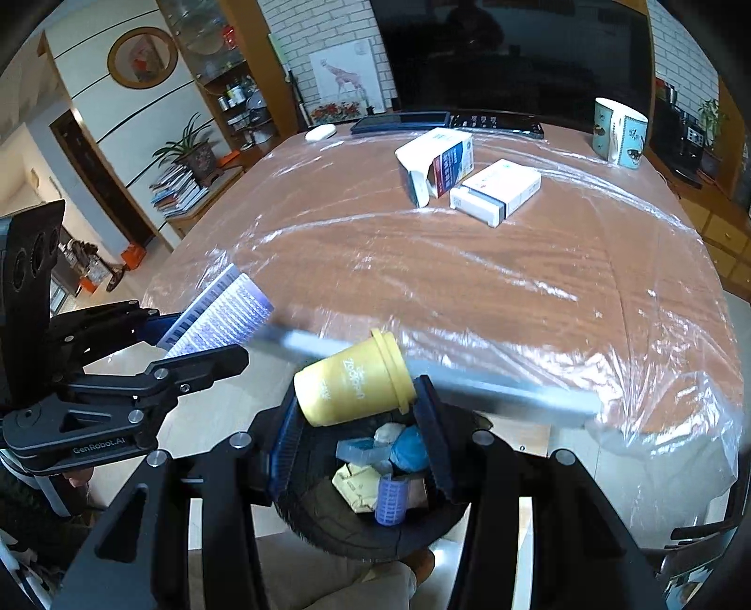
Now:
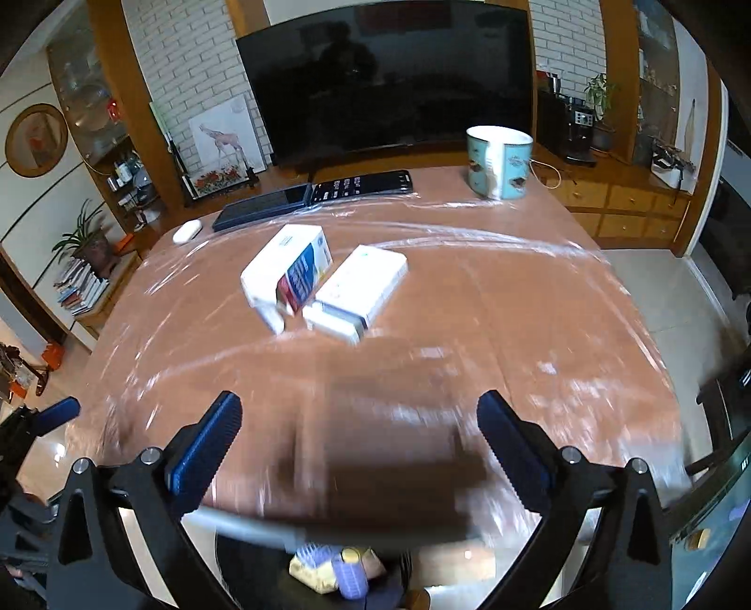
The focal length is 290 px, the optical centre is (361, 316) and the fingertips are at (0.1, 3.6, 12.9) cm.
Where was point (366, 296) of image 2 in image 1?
[508, 191]
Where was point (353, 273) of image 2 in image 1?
[497, 174]
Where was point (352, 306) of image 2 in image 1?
[496, 195]
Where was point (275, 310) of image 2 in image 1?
[425, 184]
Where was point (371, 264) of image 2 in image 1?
[512, 173]
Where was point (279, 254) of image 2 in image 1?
[434, 143]
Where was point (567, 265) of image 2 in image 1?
[669, 230]
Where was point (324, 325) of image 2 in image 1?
[468, 205]
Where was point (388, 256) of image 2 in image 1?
[527, 171]
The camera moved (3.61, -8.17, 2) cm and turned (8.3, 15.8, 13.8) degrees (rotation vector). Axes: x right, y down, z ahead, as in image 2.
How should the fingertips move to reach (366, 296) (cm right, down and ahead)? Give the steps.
Same point in image 1: (508, 191)
Lens distortion: too large to triangulate
Depth ≈ 23.7 cm
Right of the camera = (x − centre x) × depth / focal length = (366 − 361) × 23.7 / 290 = 0.4 cm
Down from the camera = (y − centre y) × depth / focal length = (296 − 316) × 23.7 / 290 = -1.6 cm
Offset = (right, down, depth) − fingertips = (0.4, -1.6, 23.7) − (0.1, 3.6, 12.9) = (0.3, -5.2, 10.8) cm
Would the fingertips close on that exact spot? no
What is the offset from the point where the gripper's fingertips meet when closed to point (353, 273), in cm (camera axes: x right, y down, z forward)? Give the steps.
Same point in image 1: (497, 174)
Lens distortion: too large to triangulate
Depth ≈ 25.8 cm
Right of the camera = (x − centre x) × depth / focal length = (353 − 361) × 25.8 / 290 = -0.7 cm
Down from the camera = (y − centre y) × depth / focal length = (273 − 316) × 25.8 / 290 = -3.8 cm
Offset = (right, down, depth) − fingertips = (-0.7, -3.8, 25.8) − (0.1, 3.6, 12.9) = (-0.8, -7.4, 12.9) cm
Would the fingertips close on that exact spot? no
